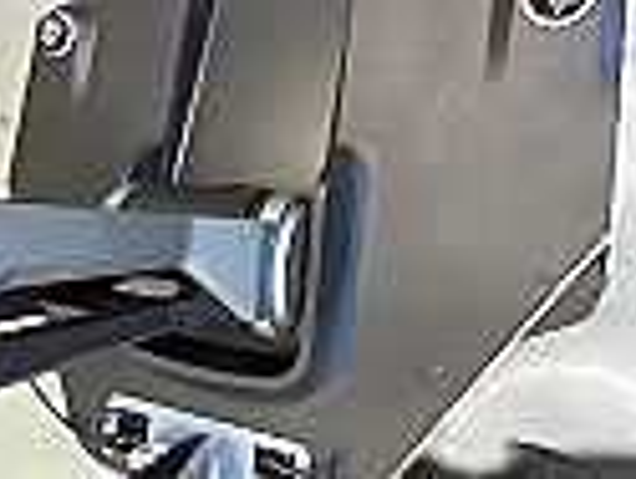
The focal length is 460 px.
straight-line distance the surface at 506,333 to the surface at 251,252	8.1 inches
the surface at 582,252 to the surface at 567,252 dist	0.4 inches
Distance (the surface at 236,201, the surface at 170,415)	9.3 inches
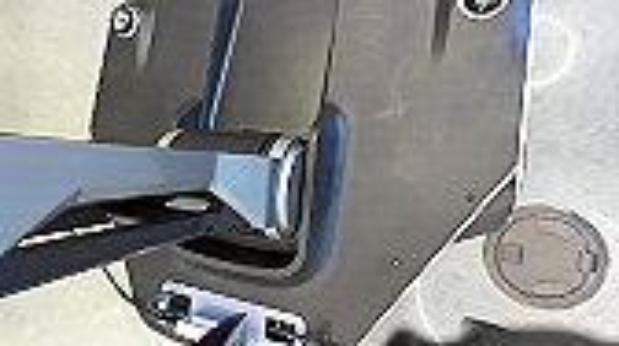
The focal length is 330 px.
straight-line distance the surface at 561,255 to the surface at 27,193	27.7 inches
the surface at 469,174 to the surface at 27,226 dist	14.6 inches
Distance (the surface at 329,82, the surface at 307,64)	2.8 inches
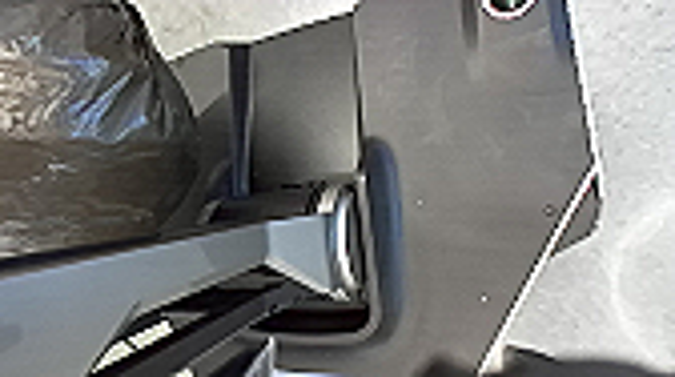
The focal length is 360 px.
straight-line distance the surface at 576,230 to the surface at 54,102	18.0 inches
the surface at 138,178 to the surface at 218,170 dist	7.6 inches
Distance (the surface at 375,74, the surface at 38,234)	14.2 inches
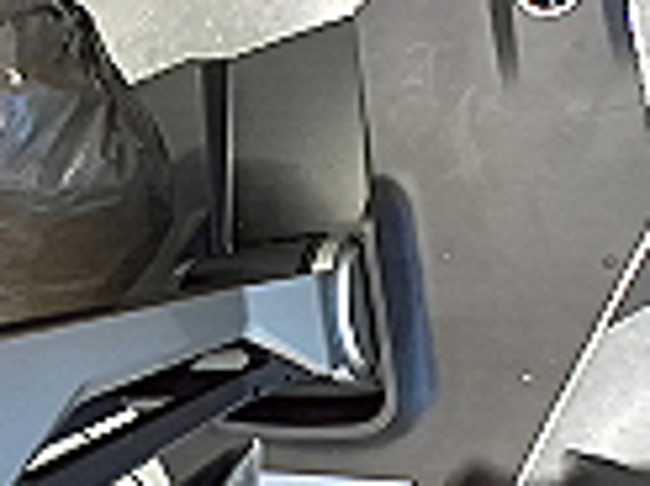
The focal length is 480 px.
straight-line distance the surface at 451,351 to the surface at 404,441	3.4 inches
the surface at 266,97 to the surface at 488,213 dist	11.6 inches
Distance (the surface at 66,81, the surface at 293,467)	14.2 inches
